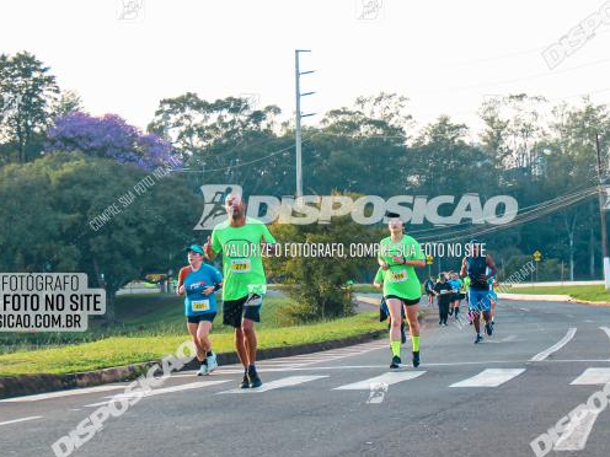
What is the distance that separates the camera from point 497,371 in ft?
44.4

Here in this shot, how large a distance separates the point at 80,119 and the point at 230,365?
61.2 m

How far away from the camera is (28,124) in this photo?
81.5m

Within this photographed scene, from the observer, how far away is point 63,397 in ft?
40.5

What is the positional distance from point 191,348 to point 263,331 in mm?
10589

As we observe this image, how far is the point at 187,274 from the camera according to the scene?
15.6 meters

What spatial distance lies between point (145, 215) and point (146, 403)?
52.8 meters

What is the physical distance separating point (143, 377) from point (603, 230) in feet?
165

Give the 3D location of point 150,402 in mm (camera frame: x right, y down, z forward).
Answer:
(-1601, 1812, 10837)

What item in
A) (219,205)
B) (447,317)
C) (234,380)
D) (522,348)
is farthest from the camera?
(219,205)

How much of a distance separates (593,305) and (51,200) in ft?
103

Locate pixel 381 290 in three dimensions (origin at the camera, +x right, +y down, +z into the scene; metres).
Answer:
(1.17, 0.94, 15.57)

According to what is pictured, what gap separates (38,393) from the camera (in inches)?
540

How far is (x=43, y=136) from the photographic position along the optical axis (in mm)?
81277

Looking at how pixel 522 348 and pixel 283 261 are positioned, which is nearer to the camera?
pixel 522 348

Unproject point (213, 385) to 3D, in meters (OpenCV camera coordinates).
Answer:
(-1.14, 1.96, 12.97)

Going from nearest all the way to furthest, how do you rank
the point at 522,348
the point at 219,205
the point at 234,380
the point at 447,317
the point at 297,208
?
the point at 234,380 < the point at 522,348 < the point at 447,317 < the point at 297,208 < the point at 219,205

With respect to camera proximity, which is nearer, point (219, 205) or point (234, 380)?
point (234, 380)

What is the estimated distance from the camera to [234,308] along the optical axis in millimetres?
11798

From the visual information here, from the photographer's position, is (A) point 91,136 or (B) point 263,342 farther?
(A) point 91,136

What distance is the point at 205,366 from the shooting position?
49.5 feet

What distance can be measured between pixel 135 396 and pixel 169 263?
178ft

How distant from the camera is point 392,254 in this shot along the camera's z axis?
572 inches
